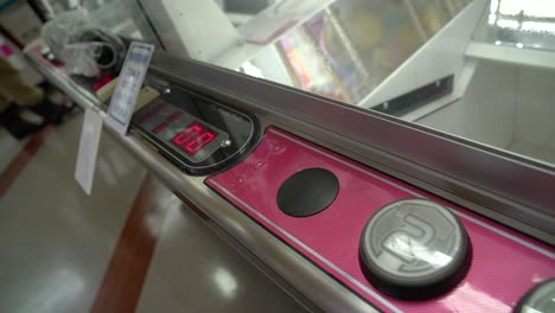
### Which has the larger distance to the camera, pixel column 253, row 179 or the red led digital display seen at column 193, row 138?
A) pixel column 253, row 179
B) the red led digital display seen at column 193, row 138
B

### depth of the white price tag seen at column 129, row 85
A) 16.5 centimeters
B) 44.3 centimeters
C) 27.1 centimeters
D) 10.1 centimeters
B

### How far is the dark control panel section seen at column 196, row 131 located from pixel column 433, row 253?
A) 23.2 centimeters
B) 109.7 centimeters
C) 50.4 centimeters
A

